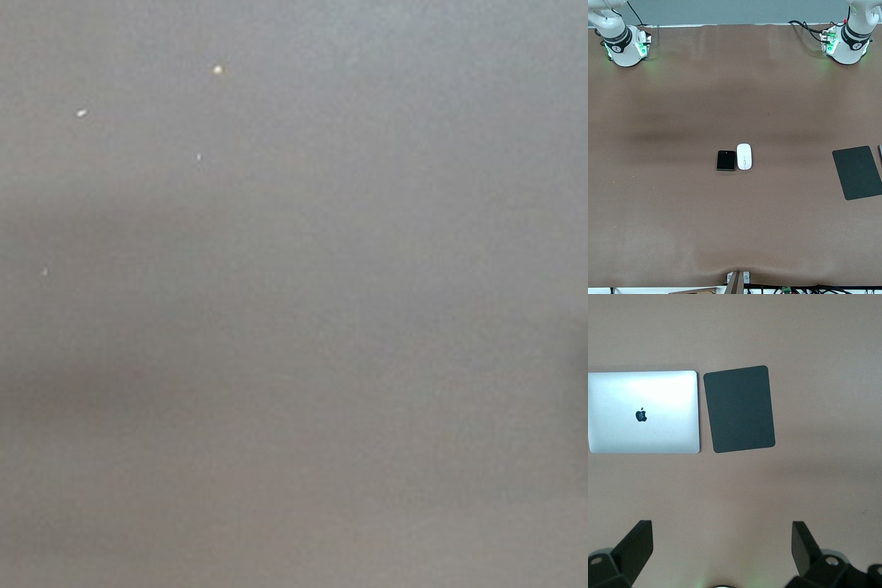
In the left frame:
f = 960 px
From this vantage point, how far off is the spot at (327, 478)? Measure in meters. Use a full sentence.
The distance from the camera to the spot at (327, 478) is 0.606 meters.
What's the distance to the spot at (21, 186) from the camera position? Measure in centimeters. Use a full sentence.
The camera sees the spot at (21, 186) at a depth of 55.8 centimeters.
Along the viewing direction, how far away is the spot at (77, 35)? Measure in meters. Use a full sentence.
From the viewpoint of this photo, the spot at (77, 35) is 0.542 meters away.
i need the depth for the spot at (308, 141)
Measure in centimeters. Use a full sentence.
From the lens, the spot at (308, 141) is about 56.1 centimeters away.
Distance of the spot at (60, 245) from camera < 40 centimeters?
no
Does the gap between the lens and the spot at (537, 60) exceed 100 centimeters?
no
